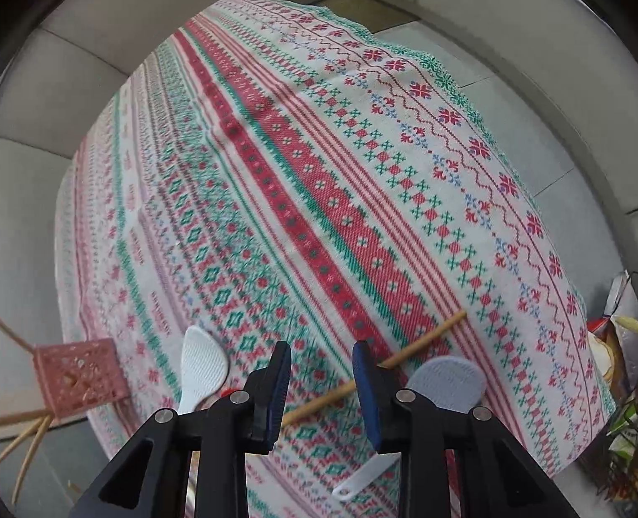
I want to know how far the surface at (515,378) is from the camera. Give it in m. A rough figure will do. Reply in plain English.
The distance between the lens and the surface at (515,378) is 0.11 metres.
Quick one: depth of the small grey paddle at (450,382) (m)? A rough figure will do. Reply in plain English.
The z-distance from the camera to the small grey paddle at (450,382) is 0.12 metres.
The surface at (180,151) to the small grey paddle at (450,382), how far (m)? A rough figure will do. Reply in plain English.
Straight-line distance, the surface at (180,151) to the small grey paddle at (450,382): 0.28 metres.
